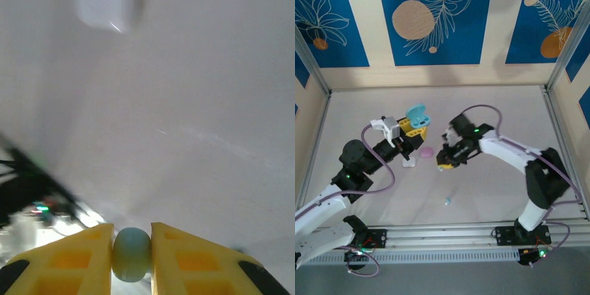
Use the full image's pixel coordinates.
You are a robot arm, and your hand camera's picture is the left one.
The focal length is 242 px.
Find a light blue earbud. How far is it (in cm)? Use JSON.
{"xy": [131, 258], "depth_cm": 8.1}
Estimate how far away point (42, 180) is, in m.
0.425
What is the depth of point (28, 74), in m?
0.344
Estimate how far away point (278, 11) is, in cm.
12.9
